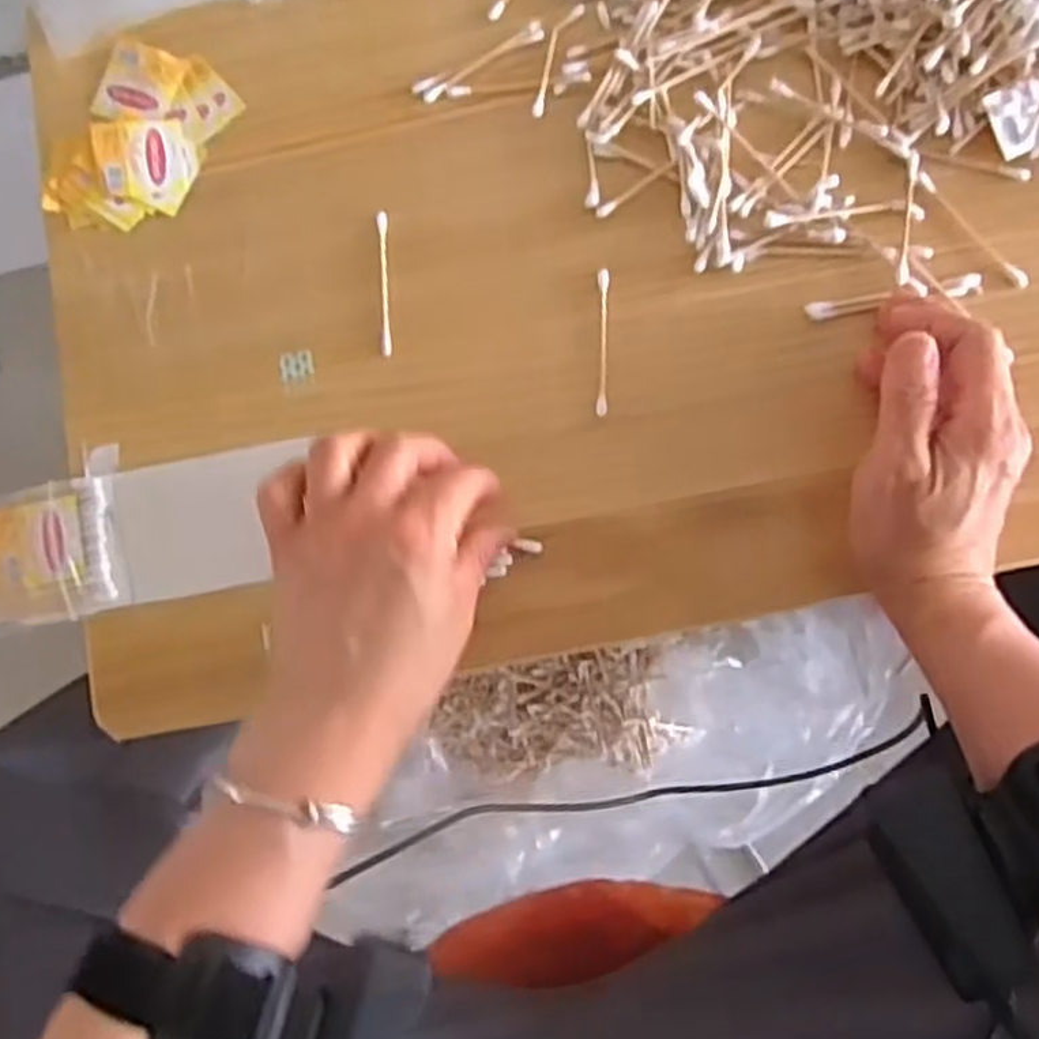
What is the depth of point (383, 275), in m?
0.461
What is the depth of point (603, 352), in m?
0.451
